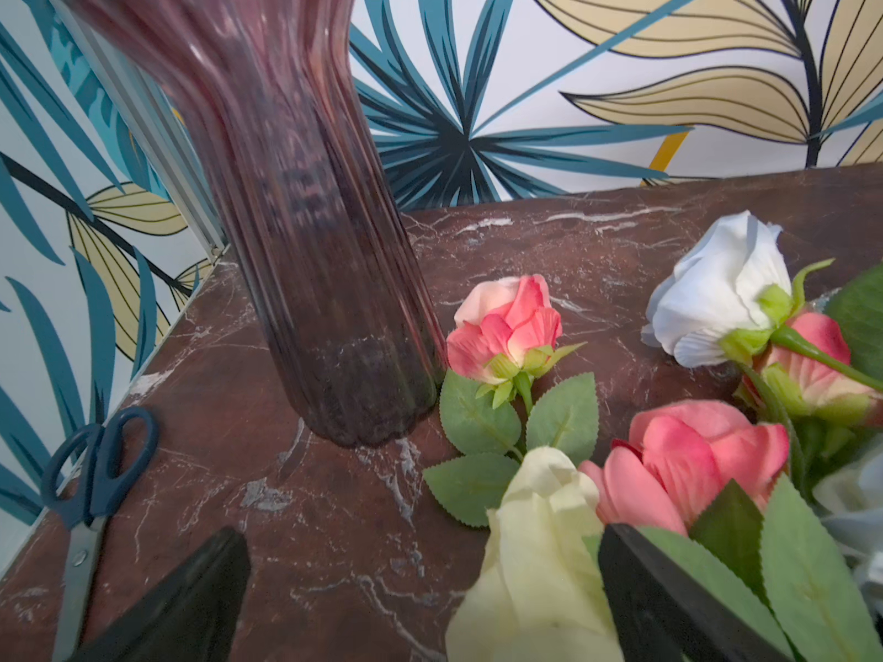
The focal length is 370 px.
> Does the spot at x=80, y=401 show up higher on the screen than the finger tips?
Yes.
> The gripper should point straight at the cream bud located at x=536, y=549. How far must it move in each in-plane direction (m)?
0.036 to the right, then 0.024 down
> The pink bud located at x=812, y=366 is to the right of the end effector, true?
Yes.
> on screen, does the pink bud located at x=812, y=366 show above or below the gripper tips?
Above.
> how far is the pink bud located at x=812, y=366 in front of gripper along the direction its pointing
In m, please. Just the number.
0.085
